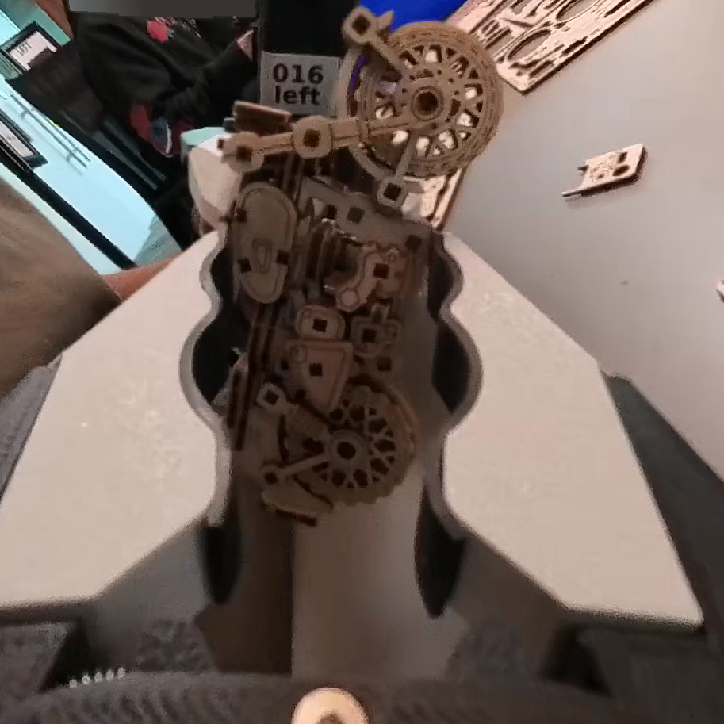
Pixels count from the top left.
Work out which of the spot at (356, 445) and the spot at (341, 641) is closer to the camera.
spot at (356, 445)
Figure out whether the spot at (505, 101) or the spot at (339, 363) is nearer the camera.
spot at (339, 363)
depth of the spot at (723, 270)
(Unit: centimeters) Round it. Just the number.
20
